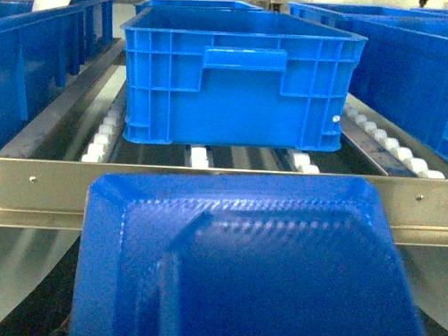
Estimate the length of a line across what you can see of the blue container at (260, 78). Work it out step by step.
Real size ~ 28.8 cm
Opposite edges: (127, 74), (347, 82)
Size in pixels = sqrt((347 - 127)**2 + (82 - 74)**2) = 220 px
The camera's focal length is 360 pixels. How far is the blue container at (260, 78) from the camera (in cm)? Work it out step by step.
Distance from the camera = focal length * real size / size in pixels = 360 * 28.8 / 220 = 47.1 cm
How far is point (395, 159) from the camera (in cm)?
53.1
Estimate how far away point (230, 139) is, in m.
0.506
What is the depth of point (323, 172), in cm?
49.8
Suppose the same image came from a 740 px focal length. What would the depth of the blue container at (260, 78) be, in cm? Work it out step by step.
Distance from the camera = focal length * real size / size in pixels = 740 * 28.8 / 220 = 96.9 cm
